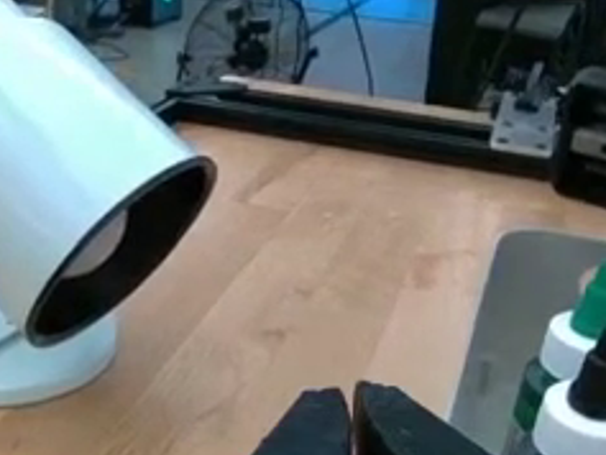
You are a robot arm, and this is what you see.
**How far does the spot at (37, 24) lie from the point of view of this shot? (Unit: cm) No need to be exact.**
36 cm

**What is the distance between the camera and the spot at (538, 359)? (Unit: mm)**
281 mm

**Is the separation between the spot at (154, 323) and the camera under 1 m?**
yes

